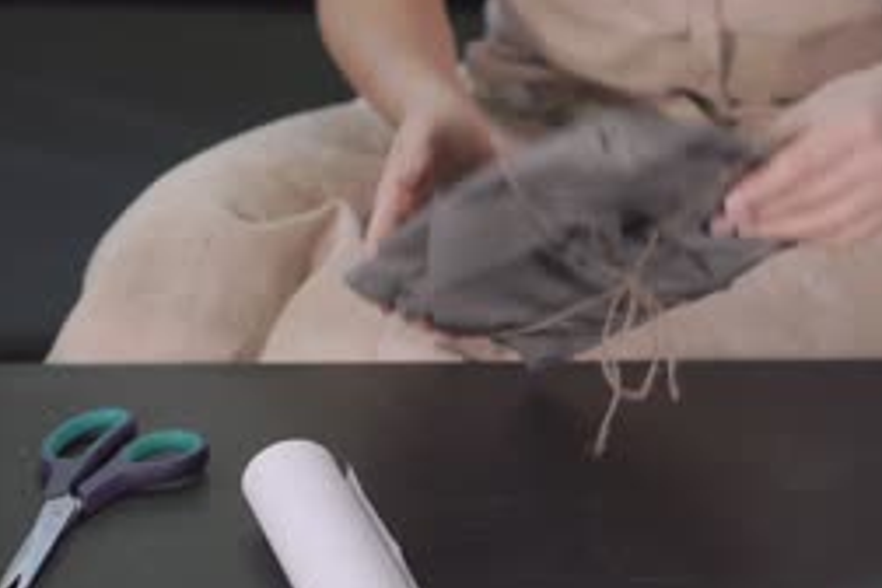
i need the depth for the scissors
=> 1.76 m.
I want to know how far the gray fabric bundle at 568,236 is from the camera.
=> 1.74 m.
